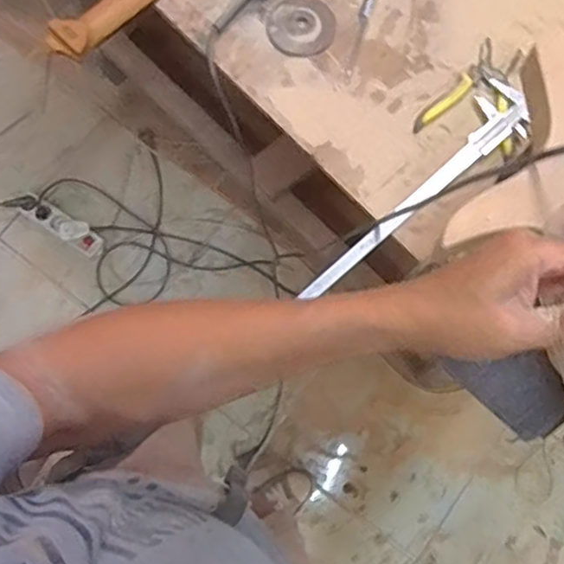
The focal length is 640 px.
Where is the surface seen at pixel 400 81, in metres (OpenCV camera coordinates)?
(0.152, -0.257, 0.830)

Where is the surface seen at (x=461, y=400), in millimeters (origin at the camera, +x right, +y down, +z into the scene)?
(386, 254, 1362)

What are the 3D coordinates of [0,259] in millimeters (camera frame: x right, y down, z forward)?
(-644, -50, 1493)

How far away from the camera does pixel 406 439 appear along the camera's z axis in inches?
53.96

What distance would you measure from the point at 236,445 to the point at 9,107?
3.204 feet

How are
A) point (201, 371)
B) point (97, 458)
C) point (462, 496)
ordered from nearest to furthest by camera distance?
point (201, 371), point (97, 458), point (462, 496)

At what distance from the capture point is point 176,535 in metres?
0.434

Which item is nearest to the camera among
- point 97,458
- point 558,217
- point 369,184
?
point 558,217

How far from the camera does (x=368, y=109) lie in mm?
822

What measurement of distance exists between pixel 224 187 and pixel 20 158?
1.646 feet

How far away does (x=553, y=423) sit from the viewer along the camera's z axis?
0.464 meters

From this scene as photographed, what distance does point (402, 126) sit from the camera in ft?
2.659

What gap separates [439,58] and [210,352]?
60.3 centimetres

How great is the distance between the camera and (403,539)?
1336mm

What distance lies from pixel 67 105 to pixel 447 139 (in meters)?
1.095

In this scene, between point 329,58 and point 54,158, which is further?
point 54,158

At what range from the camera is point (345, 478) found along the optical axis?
1365 millimetres

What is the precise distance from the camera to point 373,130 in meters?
0.811

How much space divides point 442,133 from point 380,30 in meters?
0.165

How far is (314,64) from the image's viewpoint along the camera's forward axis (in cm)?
83.9

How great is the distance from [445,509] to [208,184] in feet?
2.970

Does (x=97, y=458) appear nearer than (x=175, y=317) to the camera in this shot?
No

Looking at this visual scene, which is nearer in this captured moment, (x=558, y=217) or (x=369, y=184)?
(x=558, y=217)
